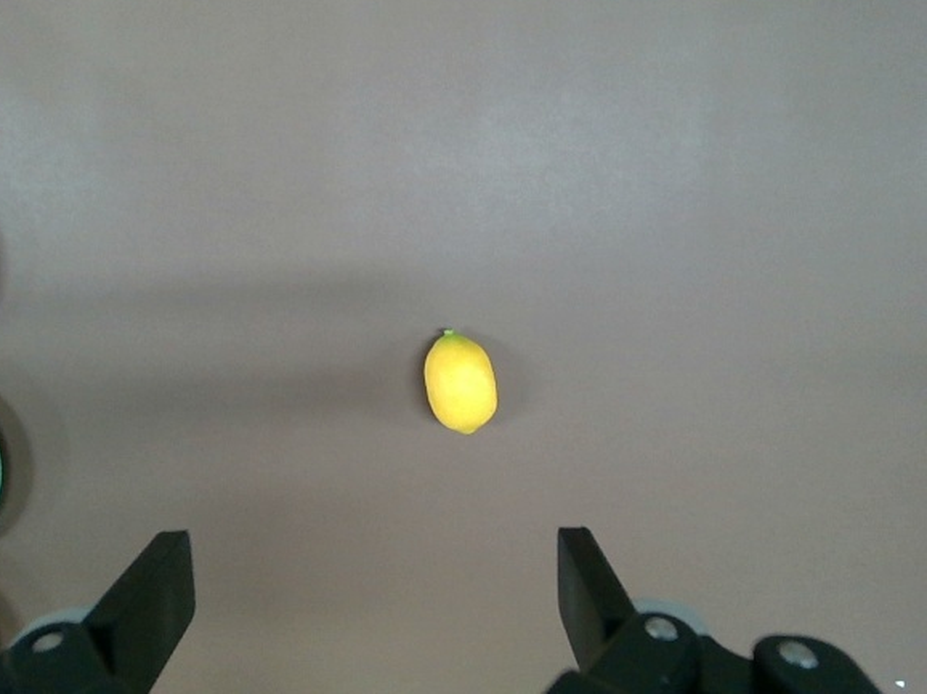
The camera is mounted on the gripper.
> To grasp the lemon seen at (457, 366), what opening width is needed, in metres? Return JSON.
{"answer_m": 0.056}
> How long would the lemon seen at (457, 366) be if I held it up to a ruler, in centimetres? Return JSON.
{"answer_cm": 8.9}
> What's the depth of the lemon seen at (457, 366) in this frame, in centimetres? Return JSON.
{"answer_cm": 51.3}
